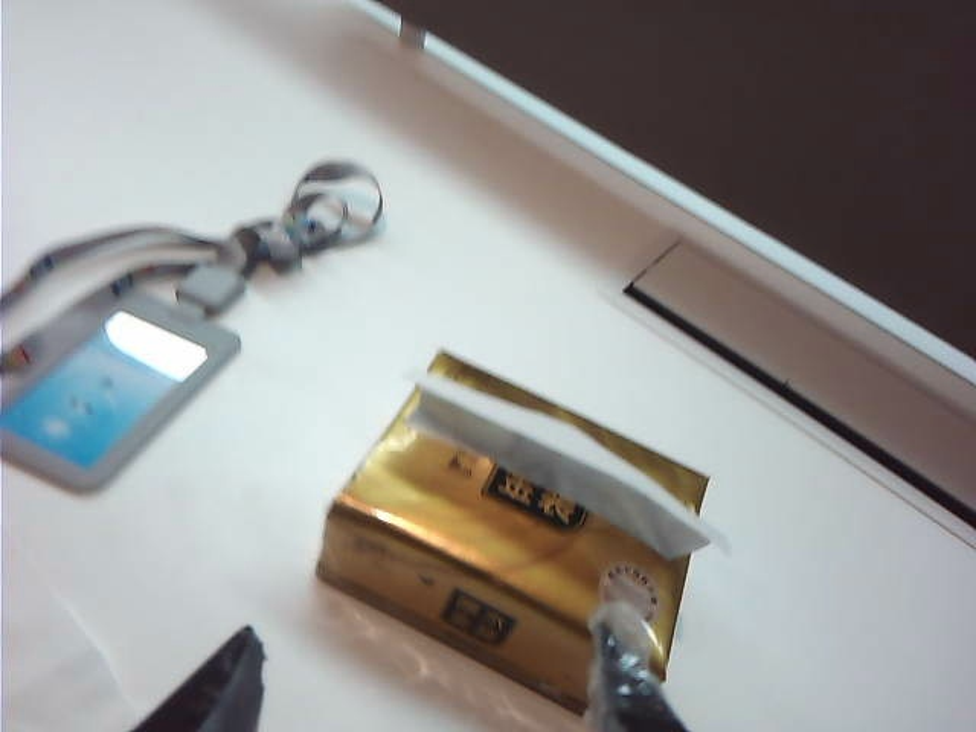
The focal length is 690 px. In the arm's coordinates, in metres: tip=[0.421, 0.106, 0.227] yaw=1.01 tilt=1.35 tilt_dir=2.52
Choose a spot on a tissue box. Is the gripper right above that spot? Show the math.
Tissue box: at (499, 568)
Spot straight below the gripper: below the picture
Gap right in the picture: about 0.042 m
Gap up in the picture: about 0.083 m
Picture right, in the arm's axes = (cos(yaw), sin(yaw)) = (cos(1.01), sin(1.01)) = (0.532, 0.847)
Picture up, in the arm's axes = (-sin(yaw), cos(yaw)) = (-0.847, 0.532)
Move = gap right * picture right + gap up * picture up = 0.042 * (0.532, 0.847) + 0.083 * (-0.847, 0.532) = (-0.048, 0.080) m
New position = tip + move = (0.421, 0.106) + (-0.048, 0.080) = (0.373, 0.186) m
Length of the move = sqrt((-0.048)^2 + 0.080^2) = 0.093 m
Lined up (within 0.02 m)? 0.093 >= 0.02, so no
